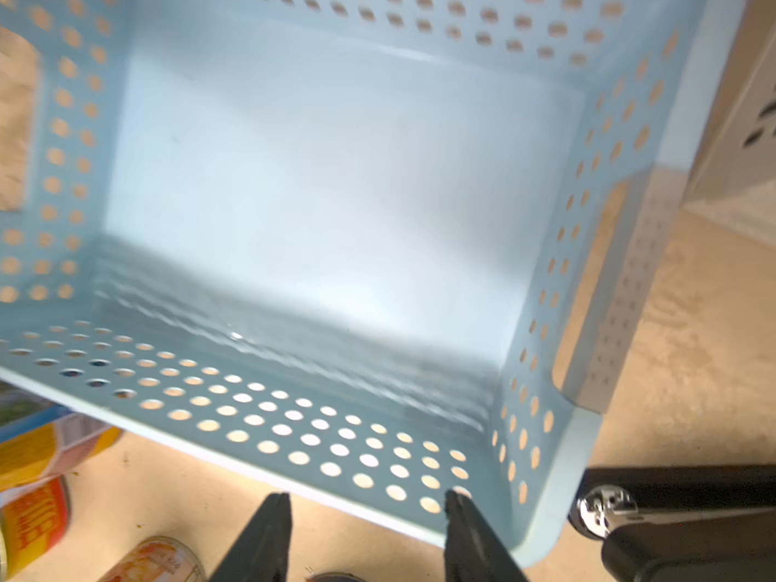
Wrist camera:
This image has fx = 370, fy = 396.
[request] Quick one: lateral offset from the jaws to the basket at 282,269?
A. right 5cm B. left 5cm
[reply] B.
[request] The basket at 282,269 — how far ahead of the fingertips along the approach axis?
A. 15cm B. 31cm C. 8cm
[reply] A.
